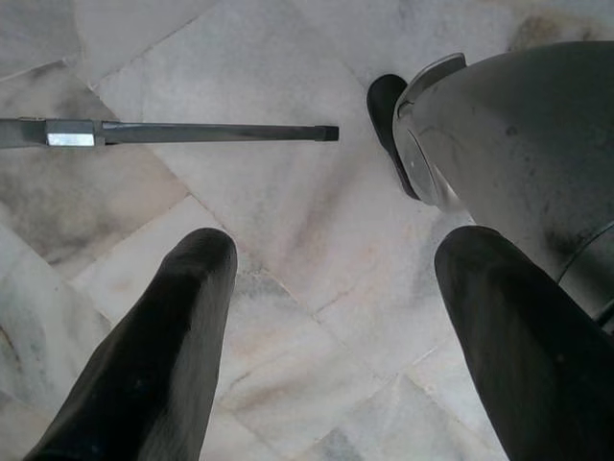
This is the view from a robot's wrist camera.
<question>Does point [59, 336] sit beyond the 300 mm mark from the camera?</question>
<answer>yes</answer>
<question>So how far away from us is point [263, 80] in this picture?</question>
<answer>Roughly 57.2 cm from the viewpoint.</answer>
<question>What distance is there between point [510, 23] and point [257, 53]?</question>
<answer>Estimated: 36.2 cm.</answer>
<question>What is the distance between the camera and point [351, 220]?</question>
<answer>Somewhere near 61.5 cm.</answer>
